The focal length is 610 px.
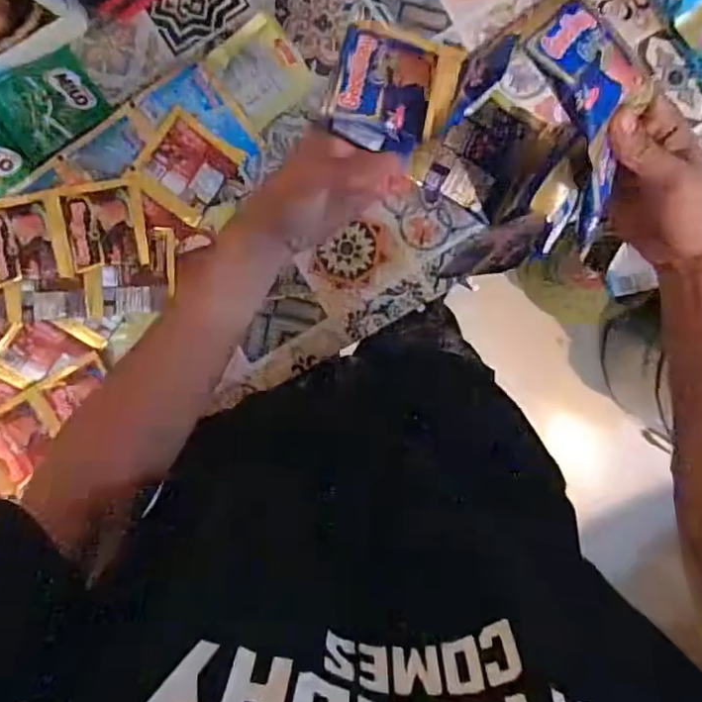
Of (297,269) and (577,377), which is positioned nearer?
(297,269)

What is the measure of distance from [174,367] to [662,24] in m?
0.542

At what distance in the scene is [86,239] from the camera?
1.879 feet

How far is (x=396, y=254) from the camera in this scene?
61.1cm

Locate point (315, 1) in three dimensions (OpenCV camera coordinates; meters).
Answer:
(-0.036, -0.349, 0.557)

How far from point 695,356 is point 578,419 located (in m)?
1.210

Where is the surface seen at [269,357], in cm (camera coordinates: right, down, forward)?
(-8.5, 0.3, 63.2)

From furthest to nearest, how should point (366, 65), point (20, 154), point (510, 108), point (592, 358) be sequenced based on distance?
point (592, 358), point (20, 154), point (510, 108), point (366, 65)

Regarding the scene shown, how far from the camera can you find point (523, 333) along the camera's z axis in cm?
162.8

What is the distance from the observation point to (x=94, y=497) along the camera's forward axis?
38.3 cm

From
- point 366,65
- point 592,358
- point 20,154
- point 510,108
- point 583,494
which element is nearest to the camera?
point 366,65

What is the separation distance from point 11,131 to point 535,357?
1.359m

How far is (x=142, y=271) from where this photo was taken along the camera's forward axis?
1.942 ft

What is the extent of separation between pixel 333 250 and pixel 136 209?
0.199m

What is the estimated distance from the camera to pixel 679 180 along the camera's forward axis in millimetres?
372

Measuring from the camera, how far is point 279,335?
635mm

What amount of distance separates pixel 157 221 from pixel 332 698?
45.4 centimetres

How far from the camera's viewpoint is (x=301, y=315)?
629 millimetres

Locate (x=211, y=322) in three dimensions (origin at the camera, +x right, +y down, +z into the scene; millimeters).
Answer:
(-99, -22, 425)

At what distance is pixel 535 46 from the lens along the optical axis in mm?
296

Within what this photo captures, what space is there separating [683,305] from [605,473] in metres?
1.244

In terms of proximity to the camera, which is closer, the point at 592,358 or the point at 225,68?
the point at 225,68

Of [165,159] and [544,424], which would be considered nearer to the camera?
[165,159]
